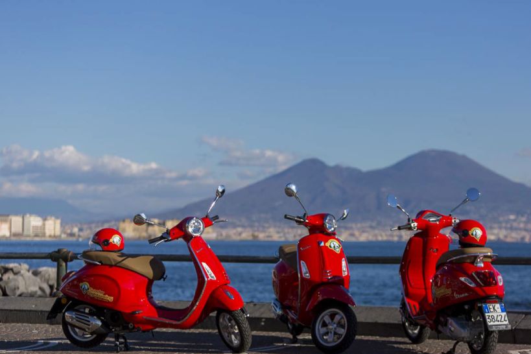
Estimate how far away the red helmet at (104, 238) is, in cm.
961.7
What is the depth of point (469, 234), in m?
8.938
